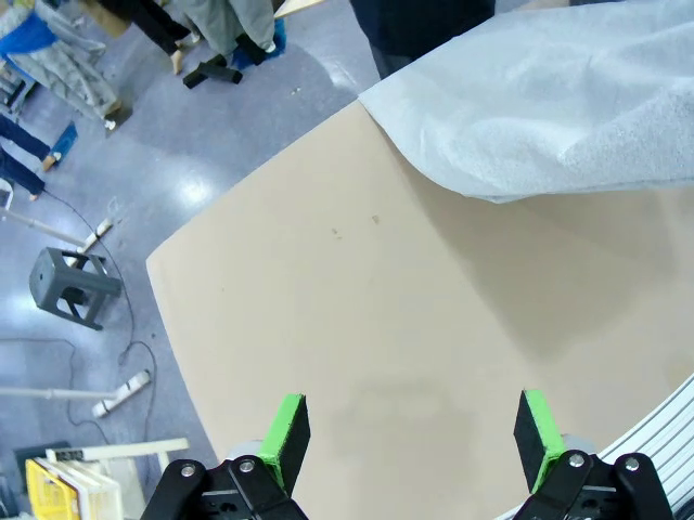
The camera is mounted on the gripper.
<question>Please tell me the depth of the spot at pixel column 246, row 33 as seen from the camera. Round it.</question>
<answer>177 centimeters</answer>
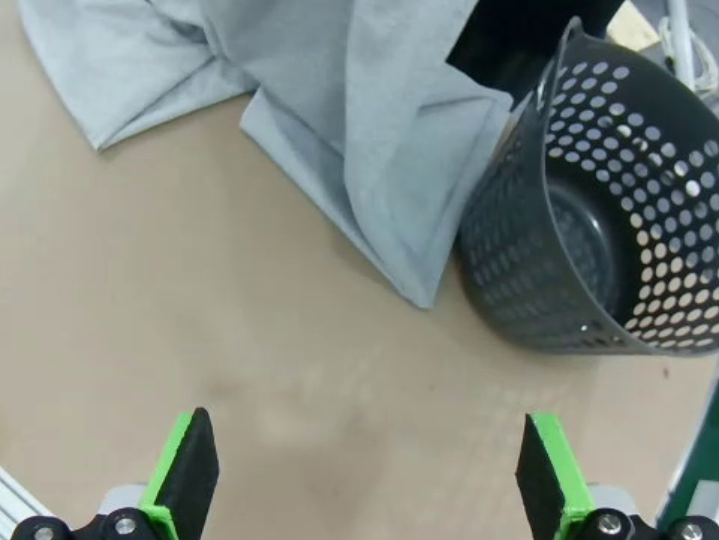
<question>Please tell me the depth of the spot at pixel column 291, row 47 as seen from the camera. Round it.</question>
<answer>44 centimeters</answer>
